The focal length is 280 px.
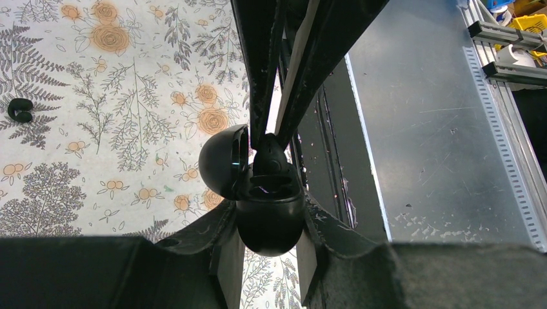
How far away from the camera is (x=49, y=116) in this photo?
313mm

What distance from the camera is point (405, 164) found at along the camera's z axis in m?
0.47

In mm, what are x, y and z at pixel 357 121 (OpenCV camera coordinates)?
(137, -60, 463)

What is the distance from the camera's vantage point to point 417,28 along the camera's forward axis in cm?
59.6

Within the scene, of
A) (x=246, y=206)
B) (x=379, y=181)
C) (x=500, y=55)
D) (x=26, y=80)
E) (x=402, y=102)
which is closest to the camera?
(x=246, y=206)

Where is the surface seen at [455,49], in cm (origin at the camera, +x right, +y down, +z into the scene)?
(41.3, -24.8, 62.7)

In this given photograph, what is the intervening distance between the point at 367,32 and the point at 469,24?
0.34m

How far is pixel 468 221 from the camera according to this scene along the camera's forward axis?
490mm

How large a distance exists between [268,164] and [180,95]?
29.6 centimetres

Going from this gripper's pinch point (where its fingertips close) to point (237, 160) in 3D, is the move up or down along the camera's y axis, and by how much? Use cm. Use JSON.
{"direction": "up", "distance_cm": 1.8}

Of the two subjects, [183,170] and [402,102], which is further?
[402,102]

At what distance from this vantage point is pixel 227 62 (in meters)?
0.41

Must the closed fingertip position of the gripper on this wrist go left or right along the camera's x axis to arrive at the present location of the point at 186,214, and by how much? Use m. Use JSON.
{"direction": "left", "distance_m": 0.104}

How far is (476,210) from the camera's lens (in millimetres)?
505

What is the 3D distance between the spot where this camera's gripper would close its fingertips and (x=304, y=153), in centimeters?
26.9

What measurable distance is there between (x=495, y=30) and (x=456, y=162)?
0.40 meters

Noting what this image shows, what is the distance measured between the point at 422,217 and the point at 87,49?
547 millimetres

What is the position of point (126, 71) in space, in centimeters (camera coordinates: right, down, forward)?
(-19.2, -11.1, 35.7)

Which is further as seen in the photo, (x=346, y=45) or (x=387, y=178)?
(x=387, y=178)

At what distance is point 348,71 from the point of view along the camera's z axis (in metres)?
0.49

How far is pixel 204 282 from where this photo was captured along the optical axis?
0.06 m

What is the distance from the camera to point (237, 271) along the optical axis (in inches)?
4.34

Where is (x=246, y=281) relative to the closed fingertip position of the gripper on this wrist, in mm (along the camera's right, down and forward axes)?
(-33, 133, 187)

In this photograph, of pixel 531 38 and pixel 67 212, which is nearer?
pixel 67 212

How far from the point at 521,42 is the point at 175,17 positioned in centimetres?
83.2

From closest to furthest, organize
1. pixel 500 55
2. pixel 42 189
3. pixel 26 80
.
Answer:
pixel 42 189 → pixel 26 80 → pixel 500 55

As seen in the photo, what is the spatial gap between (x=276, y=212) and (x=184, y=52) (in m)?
0.37
